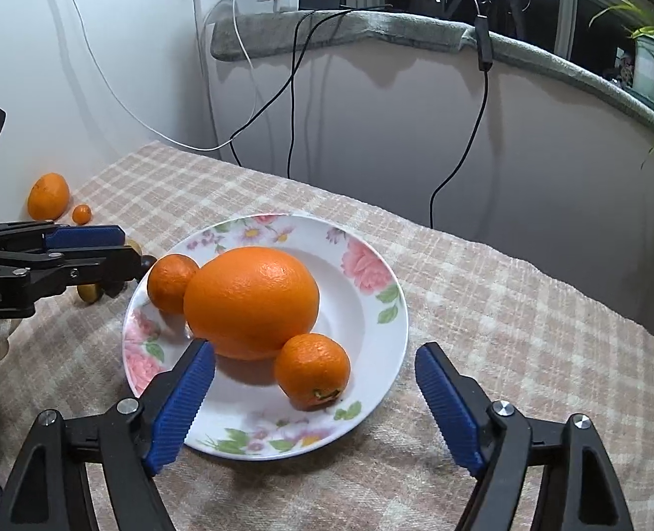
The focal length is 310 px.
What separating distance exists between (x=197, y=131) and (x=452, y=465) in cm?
65.5

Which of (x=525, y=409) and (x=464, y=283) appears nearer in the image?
(x=525, y=409)

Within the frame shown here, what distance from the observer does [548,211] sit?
13.08 inches

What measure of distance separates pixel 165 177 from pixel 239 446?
1.152 feet

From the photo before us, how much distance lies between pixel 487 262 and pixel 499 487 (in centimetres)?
24.0

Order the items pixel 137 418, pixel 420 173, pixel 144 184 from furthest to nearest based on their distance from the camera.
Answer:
pixel 420 173
pixel 144 184
pixel 137 418

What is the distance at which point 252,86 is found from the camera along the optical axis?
0.457 metres

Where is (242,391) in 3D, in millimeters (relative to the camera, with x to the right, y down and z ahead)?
(-50, 75, 166)

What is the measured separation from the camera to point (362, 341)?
0.586ft

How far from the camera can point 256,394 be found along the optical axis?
0.165 m

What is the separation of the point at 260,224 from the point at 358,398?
0.151 metres

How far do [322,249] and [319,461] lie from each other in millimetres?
144

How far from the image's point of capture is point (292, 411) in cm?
14.8

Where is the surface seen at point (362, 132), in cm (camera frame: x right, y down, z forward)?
(5.4, -19.5, 42.0)

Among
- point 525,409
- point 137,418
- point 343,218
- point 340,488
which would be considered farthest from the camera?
point 343,218

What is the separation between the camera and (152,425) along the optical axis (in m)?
0.062

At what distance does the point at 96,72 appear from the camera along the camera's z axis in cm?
29.7

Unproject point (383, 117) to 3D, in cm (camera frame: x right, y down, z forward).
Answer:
(8.1, -20.5, 38.7)

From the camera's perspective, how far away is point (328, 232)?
0.744ft

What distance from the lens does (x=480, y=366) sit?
0.603 feet

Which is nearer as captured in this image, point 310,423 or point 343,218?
point 310,423

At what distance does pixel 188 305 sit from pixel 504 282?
0.244m

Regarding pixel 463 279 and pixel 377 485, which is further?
pixel 463 279
